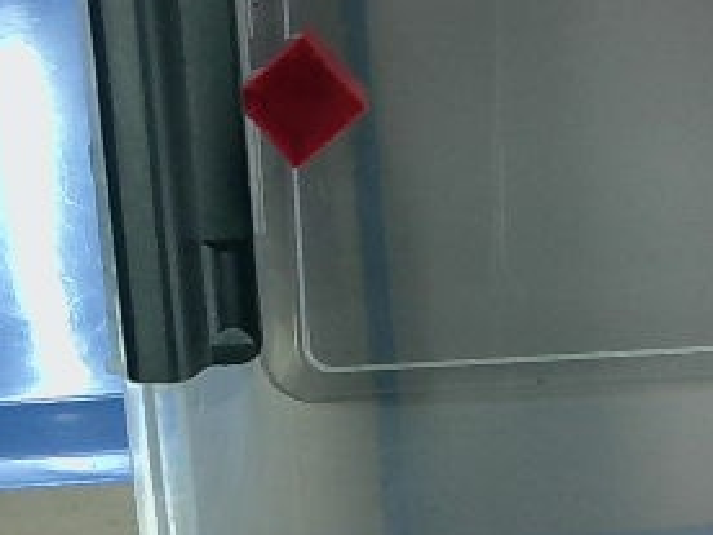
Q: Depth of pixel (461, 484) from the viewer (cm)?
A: Approx. 47.7 centimeters
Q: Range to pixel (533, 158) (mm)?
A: Approx. 446 millimeters
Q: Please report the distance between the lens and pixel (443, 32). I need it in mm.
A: Approx. 432 millimeters
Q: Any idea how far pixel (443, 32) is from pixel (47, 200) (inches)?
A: Approx. 6.2 inches
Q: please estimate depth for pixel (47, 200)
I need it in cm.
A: Approx. 43.8 centimeters
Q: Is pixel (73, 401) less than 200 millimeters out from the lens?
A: Nope
